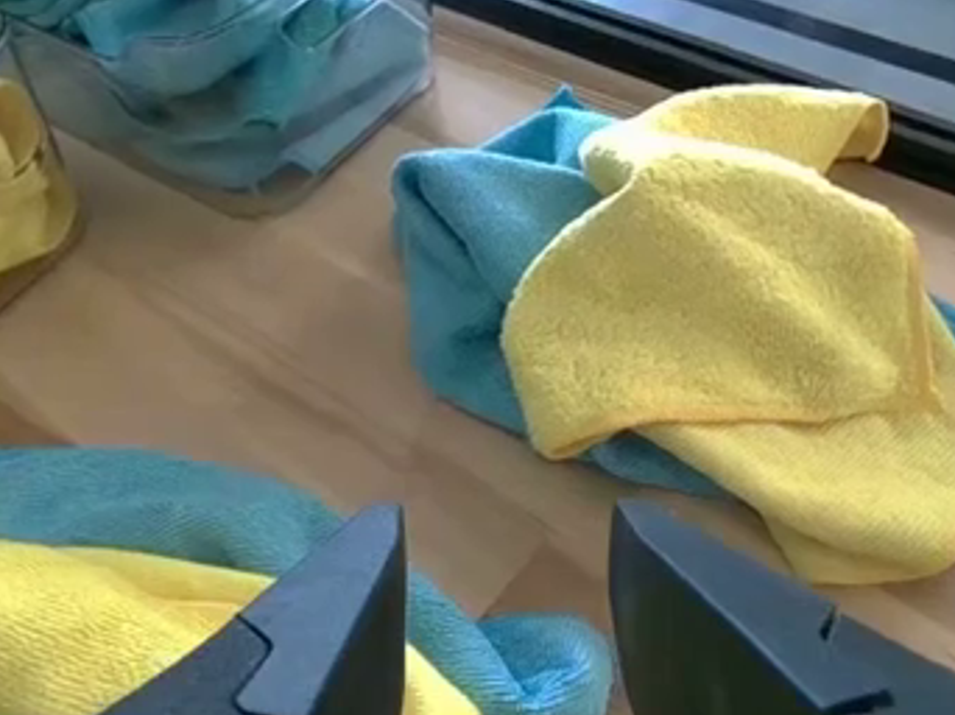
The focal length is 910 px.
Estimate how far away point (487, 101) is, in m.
0.47
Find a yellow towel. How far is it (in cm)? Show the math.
Location: (724, 325)
Opposite edges: (547, 454), (920, 281)
Size in pixels = sqrt((920 - 547)^2 + (454 - 281)^2) = 411 px
Physical size: about 14.1 cm
Depth = focal length * physical size / size in pixels = 910 * 14.1 / 411 = 31.2 cm
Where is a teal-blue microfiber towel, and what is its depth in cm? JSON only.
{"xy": [141, 498], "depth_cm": 32.2}
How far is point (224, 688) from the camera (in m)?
0.06
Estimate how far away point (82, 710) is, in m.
0.23
